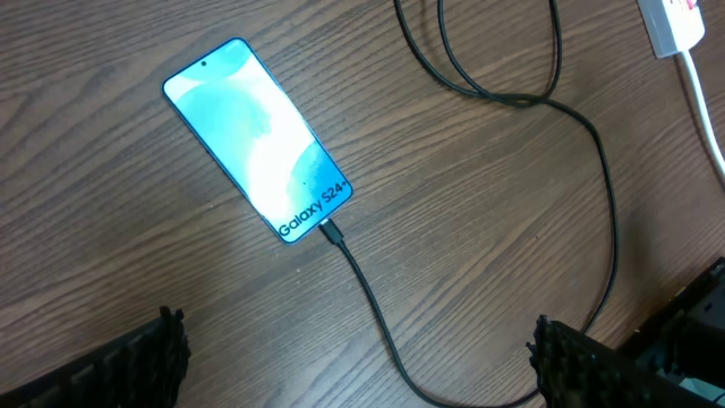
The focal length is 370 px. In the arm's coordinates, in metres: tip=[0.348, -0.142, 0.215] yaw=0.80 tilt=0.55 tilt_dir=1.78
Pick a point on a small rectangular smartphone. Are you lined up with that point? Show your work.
Small rectangular smartphone: pixel (224, 94)
Going straight down, the gripper lands at: (275, 242)
Error right in the picture ≈ -0.040 m
Error up in the picture ≈ 0.116 m
Picture right, in the arm's axes = (cos(yaw), sin(yaw)) = (cos(0.80), sin(0.80)) = (0.697, 0.717)
Picture up, in the arm's axes = (-sin(yaw), cos(yaw)) = (-0.717, 0.697)
Move = error right · picture right + error up · picture up = -0.040 · (0.697, 0.717) + 0.116 · (-0.717, 0.697) = (-0.111, 0.052) m
Goal = tip + move = (0.348, -0.142) + (-0.111, 0.052) = (0.237, -0.090) m
Length of the move = √((-0.111)² + 0.052²) = 0.123 m
Lined up (within 0.02 m)? 0.123 ≥ 0.02, so no
